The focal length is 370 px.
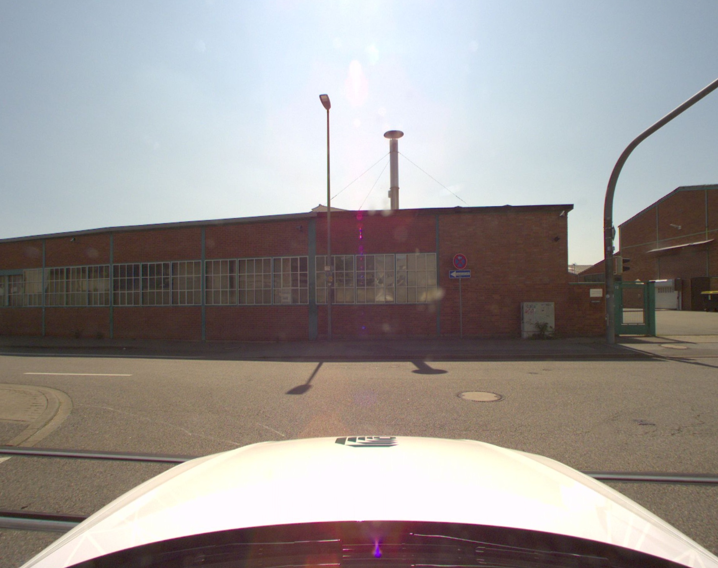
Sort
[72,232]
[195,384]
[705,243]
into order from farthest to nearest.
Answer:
[705,243], [72,232], [195,384]

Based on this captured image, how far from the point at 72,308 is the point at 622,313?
24.9m

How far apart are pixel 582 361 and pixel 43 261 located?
24.5 m

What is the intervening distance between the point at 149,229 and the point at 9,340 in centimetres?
937

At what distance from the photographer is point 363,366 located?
9.62m

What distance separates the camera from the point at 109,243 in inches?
701

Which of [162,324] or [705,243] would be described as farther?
[705,243]

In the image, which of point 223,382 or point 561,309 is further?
point 561,309

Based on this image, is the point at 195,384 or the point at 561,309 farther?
the point at 561,309

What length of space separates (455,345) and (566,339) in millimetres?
4430

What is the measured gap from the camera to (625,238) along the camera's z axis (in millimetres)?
32510

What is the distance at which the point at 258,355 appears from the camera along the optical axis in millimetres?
11959

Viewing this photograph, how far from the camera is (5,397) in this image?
250 inches

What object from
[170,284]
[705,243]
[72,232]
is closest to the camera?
[170,284]

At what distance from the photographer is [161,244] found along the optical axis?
56.2ft

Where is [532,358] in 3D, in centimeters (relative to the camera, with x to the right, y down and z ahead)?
(508, 214, 1076)

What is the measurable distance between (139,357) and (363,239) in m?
9.12

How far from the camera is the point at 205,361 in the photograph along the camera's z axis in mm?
11229

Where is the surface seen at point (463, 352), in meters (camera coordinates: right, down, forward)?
(3.19, 2.08, 11.31)

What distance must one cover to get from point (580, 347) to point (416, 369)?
6.31 metres

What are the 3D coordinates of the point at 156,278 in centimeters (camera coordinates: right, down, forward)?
(-939, -24, 1731)

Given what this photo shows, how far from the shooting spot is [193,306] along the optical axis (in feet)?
54.2

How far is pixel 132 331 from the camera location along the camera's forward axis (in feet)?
56.9
